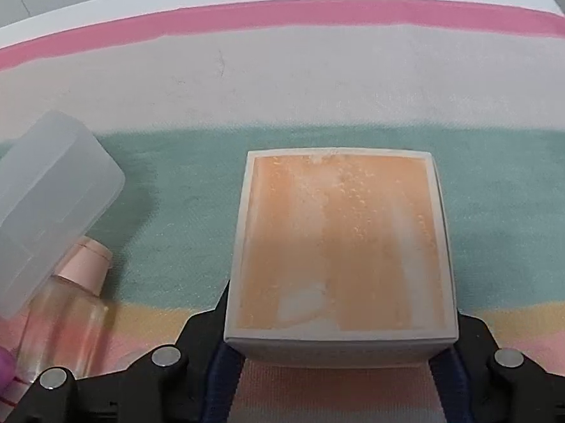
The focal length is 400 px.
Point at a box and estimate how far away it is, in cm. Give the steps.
Pixel: (341, 240)
Endpoints: (233, 258), (449, 258)
Apparent span = 449 - 233 = 216 px
Actual span: about 5.0 cm
Depth = focal length * actual span / apparent span = 400 * 5.0 / 216 = 9.3 cm
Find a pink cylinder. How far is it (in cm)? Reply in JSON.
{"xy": [92, 259], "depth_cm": 12.2}
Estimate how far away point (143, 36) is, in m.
0.226
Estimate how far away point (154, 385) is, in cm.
6.4
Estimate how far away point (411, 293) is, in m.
0.083
